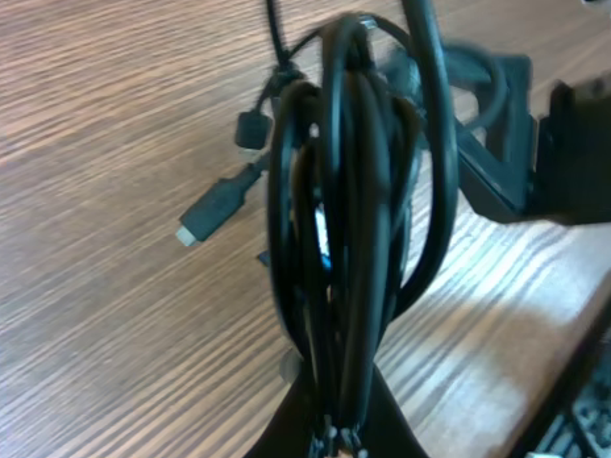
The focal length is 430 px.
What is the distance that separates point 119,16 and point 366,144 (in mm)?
219

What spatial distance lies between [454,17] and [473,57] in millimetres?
228

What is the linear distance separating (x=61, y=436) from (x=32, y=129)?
14.3 cm

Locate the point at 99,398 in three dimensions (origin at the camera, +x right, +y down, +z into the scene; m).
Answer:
(-0.098, 0.081, 0.211)

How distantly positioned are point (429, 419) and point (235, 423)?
0.143m

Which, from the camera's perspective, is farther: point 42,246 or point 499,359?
point 499,359

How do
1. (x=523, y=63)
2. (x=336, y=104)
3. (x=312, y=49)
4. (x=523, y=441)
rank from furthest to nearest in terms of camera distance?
(x=523, y=441) → (x=312, y=49) → (x=523, y=63) → (x=336, y=104)

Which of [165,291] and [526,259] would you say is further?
[526,259]

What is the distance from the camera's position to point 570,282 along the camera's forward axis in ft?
1.258

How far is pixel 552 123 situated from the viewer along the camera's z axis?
0.553ft

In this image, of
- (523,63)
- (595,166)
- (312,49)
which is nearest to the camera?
(595,166)

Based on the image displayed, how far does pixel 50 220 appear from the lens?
0.691ft

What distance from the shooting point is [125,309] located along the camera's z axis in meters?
0.220

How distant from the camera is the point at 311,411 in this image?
7.2 centimetres

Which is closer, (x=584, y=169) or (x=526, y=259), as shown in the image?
(x=584, y=169)

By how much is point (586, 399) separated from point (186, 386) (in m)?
0.326

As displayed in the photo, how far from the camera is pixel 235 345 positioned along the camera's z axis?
24.2 cm

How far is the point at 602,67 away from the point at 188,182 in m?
0.470

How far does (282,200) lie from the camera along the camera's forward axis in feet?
0.248

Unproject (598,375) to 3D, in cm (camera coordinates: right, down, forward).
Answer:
(25.6, 12.9, 34.8)

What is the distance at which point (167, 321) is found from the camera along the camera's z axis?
0.228 m

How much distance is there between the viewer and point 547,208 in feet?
0.513

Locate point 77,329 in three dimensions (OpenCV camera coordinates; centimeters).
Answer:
(-10.7, 4.8, 21.0)
